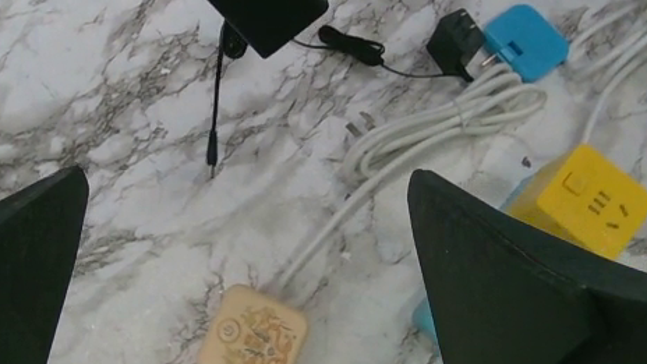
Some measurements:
Question: Suppose the camera faces due south. Is the yellow cube adapter at (580, 200) on the west or east side of the black plug adapter at (456, 39)?
a: west
b: east
Answer: a

Question: For the black plug adapter at (456, 39) to have a smaller x coordinate than the yellow cube adapter at (580, 200), which way must the x-axis increase across the image: right or left?
a: left
b: right
Answer: b

Question: In a y-up frame laid over the photo, is the y component of the offset vector from the yellow cube adapter at (580, 200) toward the black plug adapter at (456, 39) positive or negative?
a: positive
b: negative
Answer: a

